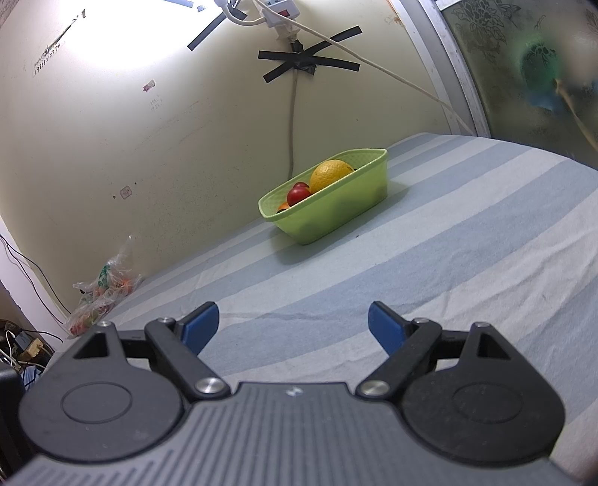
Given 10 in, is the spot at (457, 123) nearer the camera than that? no
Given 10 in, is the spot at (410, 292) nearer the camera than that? yes
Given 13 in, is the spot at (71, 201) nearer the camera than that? no
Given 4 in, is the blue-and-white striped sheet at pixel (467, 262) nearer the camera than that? no
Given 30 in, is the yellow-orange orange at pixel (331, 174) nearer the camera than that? yes
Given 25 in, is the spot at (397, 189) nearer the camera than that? yes
